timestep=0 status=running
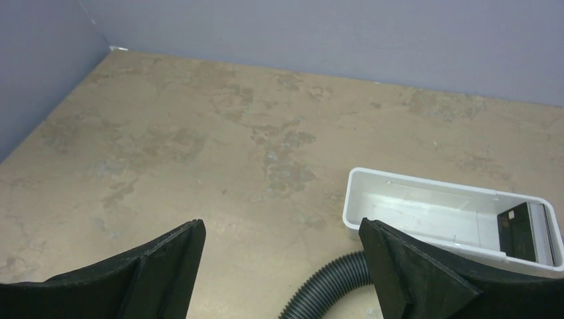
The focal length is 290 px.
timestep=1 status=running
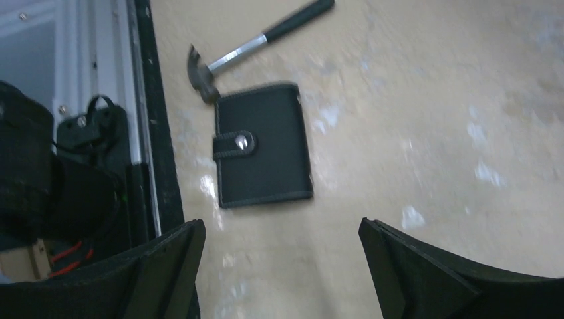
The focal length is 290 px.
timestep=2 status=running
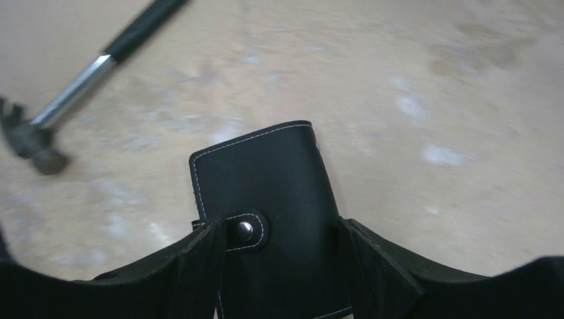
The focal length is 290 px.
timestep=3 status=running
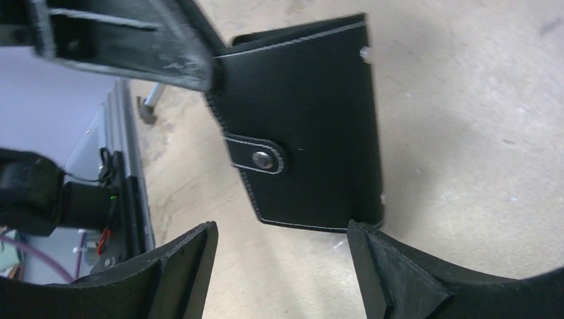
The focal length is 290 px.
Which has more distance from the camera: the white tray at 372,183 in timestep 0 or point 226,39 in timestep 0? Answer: point 226,39 in timestep 0
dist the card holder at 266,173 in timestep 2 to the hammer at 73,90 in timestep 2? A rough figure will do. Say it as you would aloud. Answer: fifteen centimetres
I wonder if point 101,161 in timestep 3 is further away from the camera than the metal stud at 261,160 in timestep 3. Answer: yep
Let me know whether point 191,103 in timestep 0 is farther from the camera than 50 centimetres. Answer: yep
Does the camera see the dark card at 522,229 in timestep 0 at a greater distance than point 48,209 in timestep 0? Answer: nope
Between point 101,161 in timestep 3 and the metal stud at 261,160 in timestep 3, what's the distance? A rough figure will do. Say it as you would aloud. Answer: forty-five centimetres
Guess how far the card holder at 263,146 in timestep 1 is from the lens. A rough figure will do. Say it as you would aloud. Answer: twenty-four centimetres
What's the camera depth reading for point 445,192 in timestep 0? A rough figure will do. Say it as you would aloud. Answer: forty-two centimetres
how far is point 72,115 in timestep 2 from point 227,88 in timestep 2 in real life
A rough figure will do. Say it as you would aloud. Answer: eleven centimetres
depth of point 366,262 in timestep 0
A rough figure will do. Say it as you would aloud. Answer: thirty-eight centimetres
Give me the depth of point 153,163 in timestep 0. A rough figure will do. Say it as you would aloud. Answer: fifty-five centimetres
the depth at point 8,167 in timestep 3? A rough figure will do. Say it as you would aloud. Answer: thirty-two centimetres
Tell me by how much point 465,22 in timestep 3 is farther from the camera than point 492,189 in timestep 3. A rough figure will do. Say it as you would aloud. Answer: three centimetres
